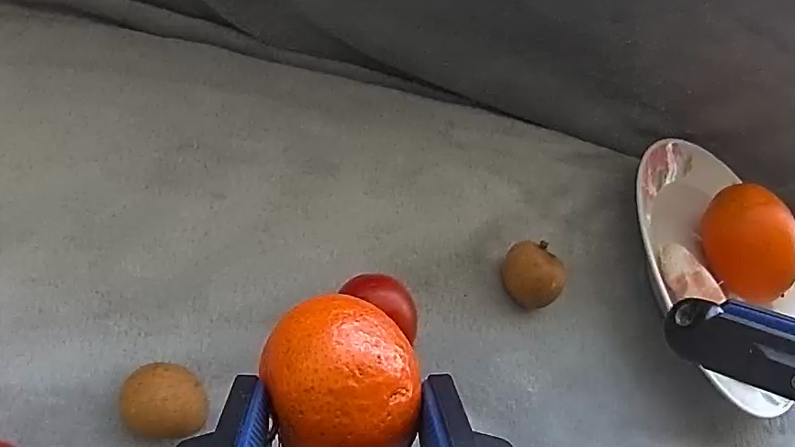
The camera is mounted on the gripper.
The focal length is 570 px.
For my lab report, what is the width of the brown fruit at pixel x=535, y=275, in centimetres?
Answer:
2.6
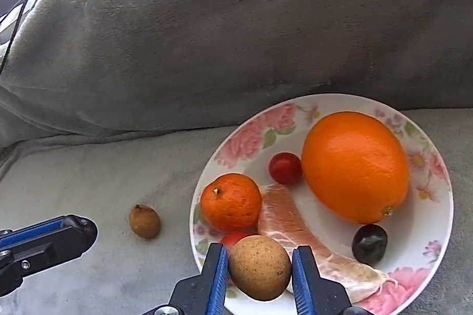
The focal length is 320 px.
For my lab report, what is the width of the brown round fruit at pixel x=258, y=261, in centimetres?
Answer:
2.6
